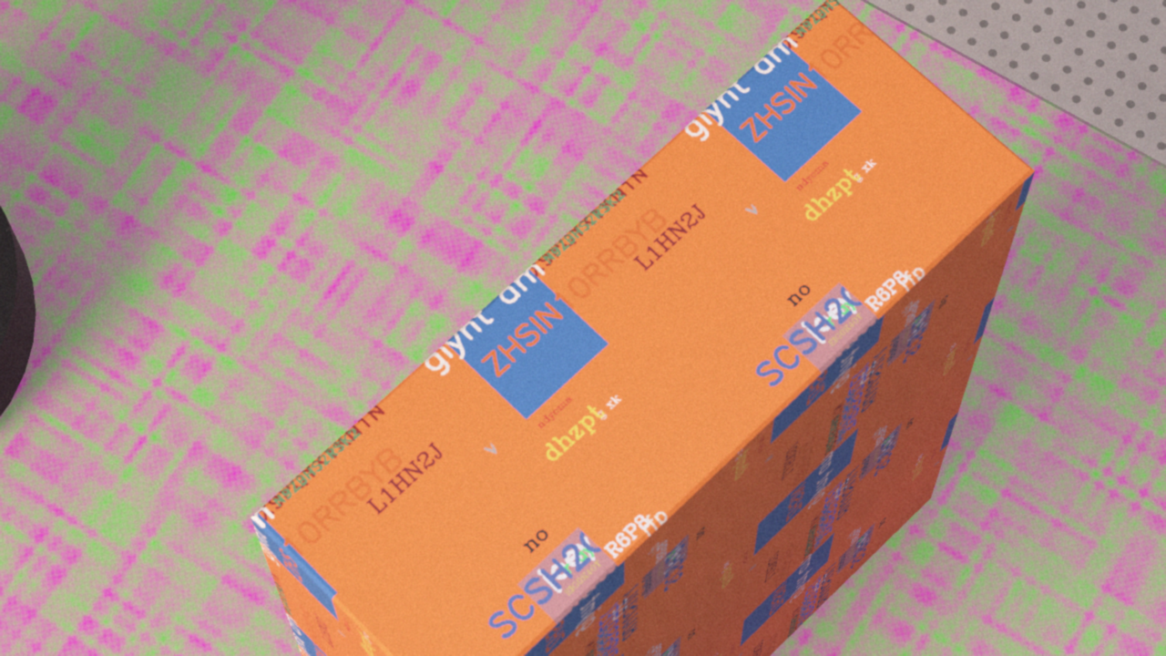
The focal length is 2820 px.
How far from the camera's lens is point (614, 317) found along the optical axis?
570 millimetres

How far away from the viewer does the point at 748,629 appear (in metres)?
0.704

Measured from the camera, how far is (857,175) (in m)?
0.581

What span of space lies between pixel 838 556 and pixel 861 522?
0.56 inches

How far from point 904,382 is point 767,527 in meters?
0.045

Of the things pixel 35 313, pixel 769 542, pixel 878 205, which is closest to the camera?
pixel 878 205

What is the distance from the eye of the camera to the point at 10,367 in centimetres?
77.4

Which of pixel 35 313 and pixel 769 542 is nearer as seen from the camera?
pixel 769 542

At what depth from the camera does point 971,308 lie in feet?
2.075

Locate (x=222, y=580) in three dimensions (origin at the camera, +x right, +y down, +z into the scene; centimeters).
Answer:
(-9.8, 6.9, 76.7)

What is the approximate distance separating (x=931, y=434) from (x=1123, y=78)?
98.0 centimetres

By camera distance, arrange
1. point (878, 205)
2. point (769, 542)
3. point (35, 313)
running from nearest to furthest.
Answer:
point (878, 205), point (769, 542), point (35, 313)

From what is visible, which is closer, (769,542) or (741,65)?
(769,542)

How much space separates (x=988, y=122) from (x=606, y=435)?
29.3 centimetres

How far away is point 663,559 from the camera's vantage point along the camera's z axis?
57.7cm

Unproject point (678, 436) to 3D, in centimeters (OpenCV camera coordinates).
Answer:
(1.9, 2.2, 56.0)

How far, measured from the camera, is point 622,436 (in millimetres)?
560

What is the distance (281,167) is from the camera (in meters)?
0.815

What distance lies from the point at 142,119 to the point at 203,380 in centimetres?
8.4

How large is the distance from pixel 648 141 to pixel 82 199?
0.537 feet

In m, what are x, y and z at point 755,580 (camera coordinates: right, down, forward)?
(0.041, 0.060, 0.667)

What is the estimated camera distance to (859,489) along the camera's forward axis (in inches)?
26.96
